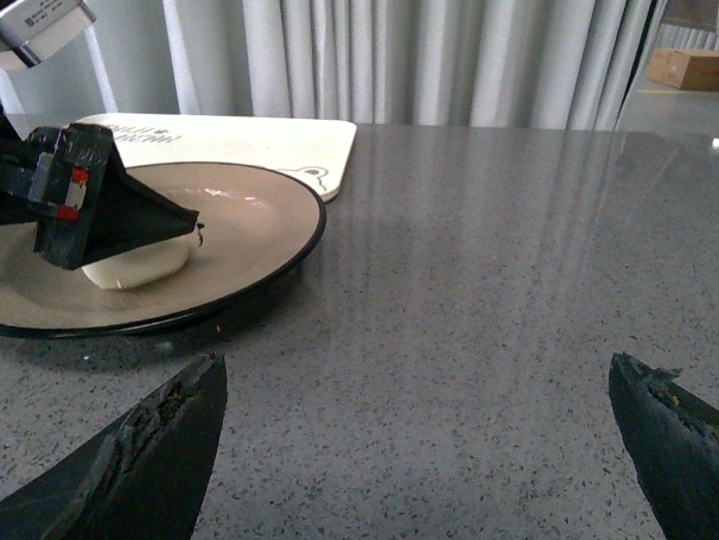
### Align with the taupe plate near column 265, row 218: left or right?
Left.

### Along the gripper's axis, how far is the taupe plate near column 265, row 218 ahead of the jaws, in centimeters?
Around 24.1 cm to go.

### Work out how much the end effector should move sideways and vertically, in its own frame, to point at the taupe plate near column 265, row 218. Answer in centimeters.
Shift 8.6 cm left and 7.8 cm down.

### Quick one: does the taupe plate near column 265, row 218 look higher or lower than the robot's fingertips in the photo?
The taupe plate near column 265, row 218 is higher in the photo.

